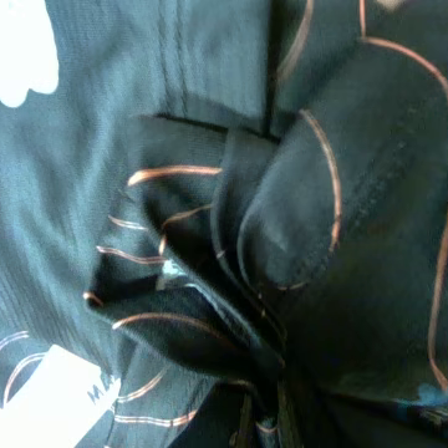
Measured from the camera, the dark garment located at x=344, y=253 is 81 millimetres away.
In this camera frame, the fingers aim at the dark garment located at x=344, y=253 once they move up.
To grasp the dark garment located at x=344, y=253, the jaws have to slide right.
